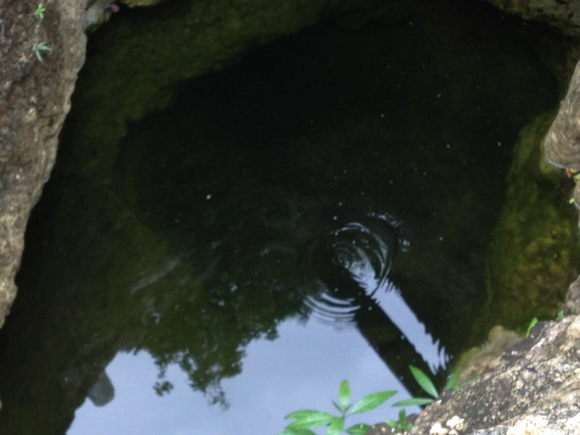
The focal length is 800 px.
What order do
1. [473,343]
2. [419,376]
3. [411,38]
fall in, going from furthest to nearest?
[411,38], [473,343], [419,376]

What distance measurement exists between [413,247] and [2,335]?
2.72 m

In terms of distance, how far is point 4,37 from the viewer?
4.96 metres

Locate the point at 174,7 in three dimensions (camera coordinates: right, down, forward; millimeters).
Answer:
(-916, -1670, 6332)

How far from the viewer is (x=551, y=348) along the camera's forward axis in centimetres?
296

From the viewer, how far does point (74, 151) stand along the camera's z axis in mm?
5763

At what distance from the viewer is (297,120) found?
583 cm

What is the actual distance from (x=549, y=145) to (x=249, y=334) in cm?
237

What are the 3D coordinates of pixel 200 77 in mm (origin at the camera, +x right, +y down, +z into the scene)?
(-683, -1077, 6110)

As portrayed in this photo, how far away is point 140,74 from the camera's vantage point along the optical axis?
6108 millimetres

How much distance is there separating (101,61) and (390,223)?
257 centimetres

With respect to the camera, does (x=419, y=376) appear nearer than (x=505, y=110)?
Yes

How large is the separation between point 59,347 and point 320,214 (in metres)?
1.90

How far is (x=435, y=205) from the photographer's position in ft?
17.6

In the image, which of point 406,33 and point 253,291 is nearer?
point 253,291

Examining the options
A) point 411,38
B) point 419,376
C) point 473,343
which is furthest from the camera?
point 411,38

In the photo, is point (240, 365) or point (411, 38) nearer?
point (240, 365)

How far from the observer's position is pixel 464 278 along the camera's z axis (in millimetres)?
5133

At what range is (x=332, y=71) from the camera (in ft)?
19.8

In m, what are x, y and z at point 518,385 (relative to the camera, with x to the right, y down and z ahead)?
(0.78, 0.57, 2.71)

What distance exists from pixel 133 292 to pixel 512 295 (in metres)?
2.44

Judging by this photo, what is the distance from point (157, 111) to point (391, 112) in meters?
1.73

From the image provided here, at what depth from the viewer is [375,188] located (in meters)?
5.43
